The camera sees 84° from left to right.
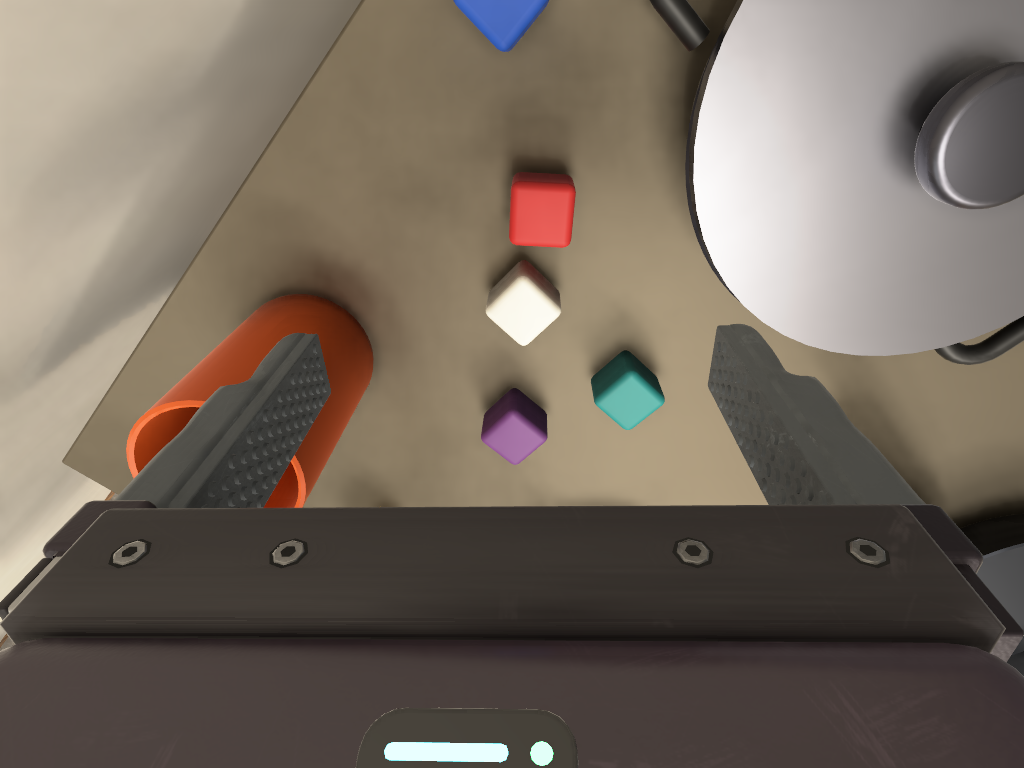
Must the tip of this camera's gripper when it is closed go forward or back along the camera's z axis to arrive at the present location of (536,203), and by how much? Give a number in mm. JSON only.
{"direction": "forward", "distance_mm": 97}

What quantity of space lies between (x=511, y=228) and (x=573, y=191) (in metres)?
0.033

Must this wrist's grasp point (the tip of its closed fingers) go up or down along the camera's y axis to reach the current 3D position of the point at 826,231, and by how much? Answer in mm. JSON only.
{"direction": "up", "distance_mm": 56}

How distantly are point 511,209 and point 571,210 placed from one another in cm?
2.8

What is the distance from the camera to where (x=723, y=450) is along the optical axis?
1.188ft

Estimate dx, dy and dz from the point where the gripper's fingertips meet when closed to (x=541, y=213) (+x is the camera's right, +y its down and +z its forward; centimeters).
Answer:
(1.3, -7.2, 10.0)

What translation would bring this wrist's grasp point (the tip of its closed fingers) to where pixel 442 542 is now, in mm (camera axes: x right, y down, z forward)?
(-10, 27, -91)

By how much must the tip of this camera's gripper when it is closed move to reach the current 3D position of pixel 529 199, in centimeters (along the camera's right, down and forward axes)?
(0.7, -7.8, 9.7)

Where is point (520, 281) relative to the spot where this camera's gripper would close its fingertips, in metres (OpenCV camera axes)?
(0.003, -0.044, 0.117)

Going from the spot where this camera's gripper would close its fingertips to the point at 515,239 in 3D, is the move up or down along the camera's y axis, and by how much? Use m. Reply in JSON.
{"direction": "up", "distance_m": 0.062}

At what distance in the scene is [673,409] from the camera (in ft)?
1.143

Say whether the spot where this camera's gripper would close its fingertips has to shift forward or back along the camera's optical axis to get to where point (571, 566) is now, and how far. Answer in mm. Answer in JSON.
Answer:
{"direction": "back", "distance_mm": 95}

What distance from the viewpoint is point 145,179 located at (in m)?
0.325

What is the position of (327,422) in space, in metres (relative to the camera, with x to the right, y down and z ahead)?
(-0.086, 0.018, 0.264)

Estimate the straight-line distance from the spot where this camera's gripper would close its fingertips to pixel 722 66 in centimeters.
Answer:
13.9

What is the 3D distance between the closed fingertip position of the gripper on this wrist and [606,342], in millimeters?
173

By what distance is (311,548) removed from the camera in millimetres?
72

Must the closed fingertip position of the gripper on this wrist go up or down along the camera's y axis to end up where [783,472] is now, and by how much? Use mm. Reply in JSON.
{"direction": "down", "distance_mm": 25}

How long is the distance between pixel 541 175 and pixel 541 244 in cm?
3.4

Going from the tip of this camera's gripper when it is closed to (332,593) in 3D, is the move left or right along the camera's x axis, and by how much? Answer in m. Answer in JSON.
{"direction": "left", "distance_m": 0.022}
